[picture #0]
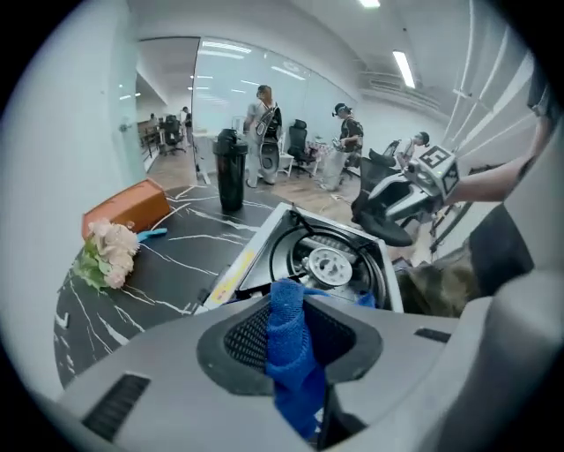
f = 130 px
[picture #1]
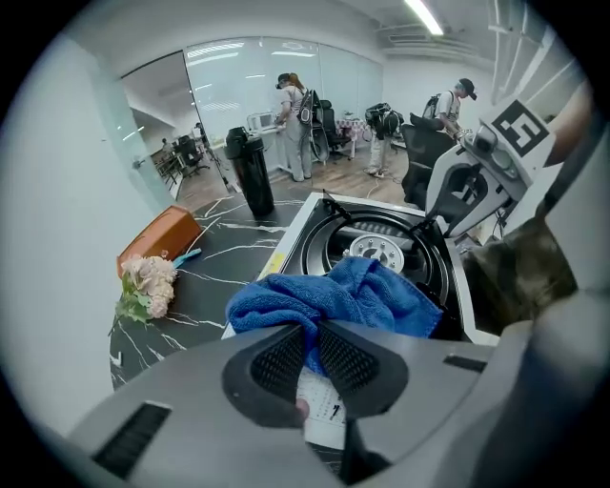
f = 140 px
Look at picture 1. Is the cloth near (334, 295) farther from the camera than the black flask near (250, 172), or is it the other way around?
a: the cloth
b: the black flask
b
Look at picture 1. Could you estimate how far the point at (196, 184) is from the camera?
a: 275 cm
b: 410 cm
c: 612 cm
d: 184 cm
a
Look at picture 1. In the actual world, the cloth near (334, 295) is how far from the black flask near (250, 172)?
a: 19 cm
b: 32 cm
b
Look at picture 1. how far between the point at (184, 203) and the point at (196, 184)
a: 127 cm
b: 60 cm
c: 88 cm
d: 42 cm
c
